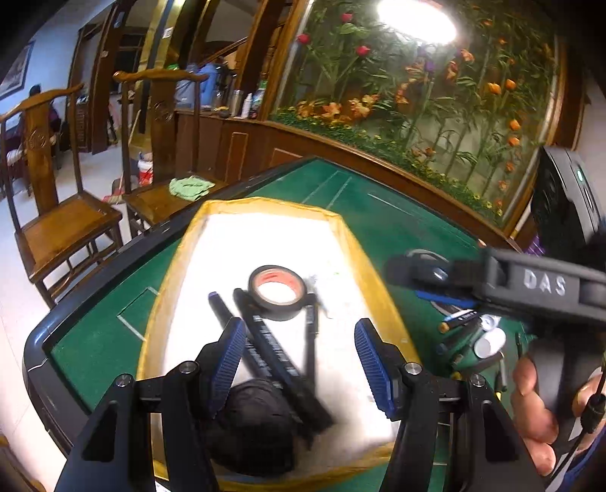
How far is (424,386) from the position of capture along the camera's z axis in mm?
62

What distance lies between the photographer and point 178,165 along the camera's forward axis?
1.45m

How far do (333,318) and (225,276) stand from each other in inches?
4.54

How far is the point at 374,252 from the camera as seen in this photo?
0.36 metres

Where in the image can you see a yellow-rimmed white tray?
(352, 234)

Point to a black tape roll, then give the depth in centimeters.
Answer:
[277,292], 22.6 centimeters

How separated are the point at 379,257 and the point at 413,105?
123.3 cm

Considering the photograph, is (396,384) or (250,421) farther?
(250,421)

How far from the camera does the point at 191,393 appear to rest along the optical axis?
2.43 inches

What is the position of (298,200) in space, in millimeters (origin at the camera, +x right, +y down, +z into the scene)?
(-2, -113, 423)

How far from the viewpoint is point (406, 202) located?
643 mm

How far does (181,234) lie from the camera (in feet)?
0.84

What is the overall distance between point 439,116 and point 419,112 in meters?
0.13

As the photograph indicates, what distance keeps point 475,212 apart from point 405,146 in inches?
24.55

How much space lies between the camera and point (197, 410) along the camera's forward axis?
0.188 feet

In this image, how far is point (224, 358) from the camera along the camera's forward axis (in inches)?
3.18

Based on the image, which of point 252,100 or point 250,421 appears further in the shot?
point 252,100

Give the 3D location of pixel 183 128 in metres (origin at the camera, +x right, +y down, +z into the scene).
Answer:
(-0.814, -0.928, 1.284)

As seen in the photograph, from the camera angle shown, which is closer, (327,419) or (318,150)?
(327,419)
